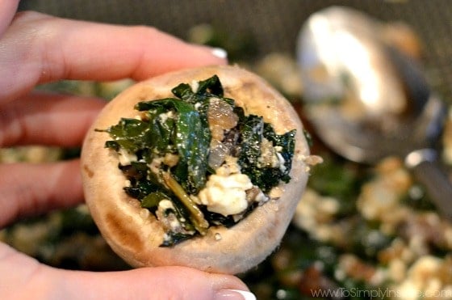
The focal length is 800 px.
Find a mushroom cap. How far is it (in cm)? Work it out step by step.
Position in the image: (217, 240)
Edges: (89, 209), (307, 150)
Size in the image = sqrt((307 - 89)^2 + (209 - 150)^2) = 226 px
True size: about 5.1 cm
Depth = focal length * true size / size in the image = 800 * 5.1 / 226 = 18.1 cm
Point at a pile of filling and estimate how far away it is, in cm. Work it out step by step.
Position in the image: (199, 159)
Edges: (106, 146), (290, 167)
Size in the image = sqrt((290 - 106)^2 + (167 - 146)^2) = 185 px
True size: about 4.1 cm
Depth = focal length * true size / size in the image = 800 * 4.1 / 185 = 17.7 cm
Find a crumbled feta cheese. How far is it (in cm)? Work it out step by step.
Position in the image: (226, 193)
Edges: (199, 200), (252, 187)
Size in the image = sqrt((252 - 199)^2 + (200 - 187)^2) = 55 px
True size: about 1.1 cm
Depth = focal length * true size / size in the image = 800 * 1.1 / 55 = 16.0 cm
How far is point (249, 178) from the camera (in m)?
0.175
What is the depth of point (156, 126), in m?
0.178
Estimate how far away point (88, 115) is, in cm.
23.8
